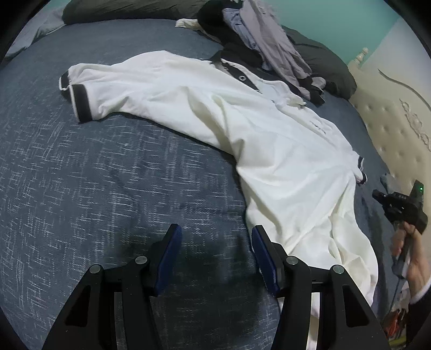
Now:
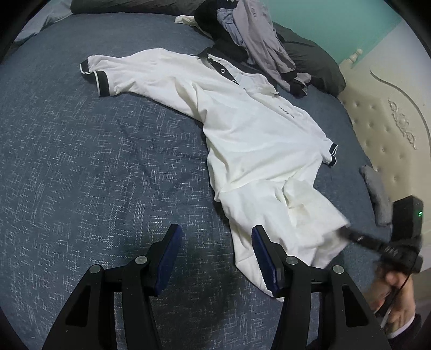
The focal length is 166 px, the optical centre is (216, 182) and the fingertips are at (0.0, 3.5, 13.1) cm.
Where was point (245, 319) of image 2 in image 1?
out of view
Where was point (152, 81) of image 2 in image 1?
[155, 94]
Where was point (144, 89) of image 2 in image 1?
[143, 107]
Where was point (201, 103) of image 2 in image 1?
[234, 129]
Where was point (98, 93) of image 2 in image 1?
[76, 118]
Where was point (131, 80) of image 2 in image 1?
[123, 95]
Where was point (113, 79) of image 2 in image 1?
[97, 96]
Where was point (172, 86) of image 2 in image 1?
[184, 101]
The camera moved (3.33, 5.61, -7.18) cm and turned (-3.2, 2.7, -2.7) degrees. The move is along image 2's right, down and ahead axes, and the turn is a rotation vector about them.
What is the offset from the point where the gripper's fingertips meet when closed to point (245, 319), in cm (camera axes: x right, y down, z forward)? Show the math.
Same point in image 1: out of view, so can't triangulate
Estimated depth ≈ 15.5 cm
Right of the camera ≈ 3.7 cm
Down from the camera ≈ 17.4 cm
Offset = (right, down, depth) − fingertips = (3.7, 17.4, 15.5) − (0.0, 3.5, 13.1) = (3.7, 13.9, 2.4) cm
Would closing now pinch that exact spot? no
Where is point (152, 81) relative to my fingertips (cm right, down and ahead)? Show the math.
Same point in image 1: (155, 94)
Lens distortion: too large to triangulate
Estimated depth ≈ 22.1 cm
Right of the camera ≈ -10.5 cm
Down from the camera ≈ -16.8 cm
Offset = (right, down, depth) − fingertips = (-10.5, -16.8, 22.1) − (0.0, 3.5, 13.1) = (-10.5, -20.3, 9.0) cm
Would closing now pinch that exact spot? no
